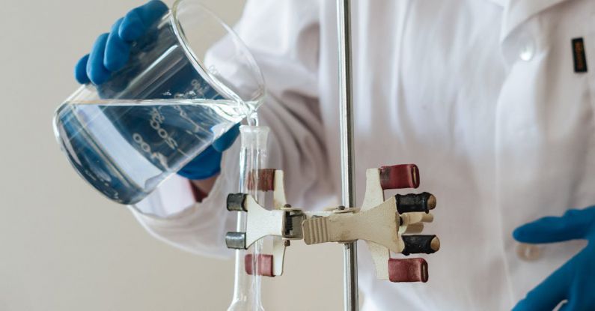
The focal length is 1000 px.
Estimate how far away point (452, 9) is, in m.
0.920
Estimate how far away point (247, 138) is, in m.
0.708
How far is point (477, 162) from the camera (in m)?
0.907
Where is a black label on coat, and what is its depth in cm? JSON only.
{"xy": [579, 55], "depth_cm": 84.0}
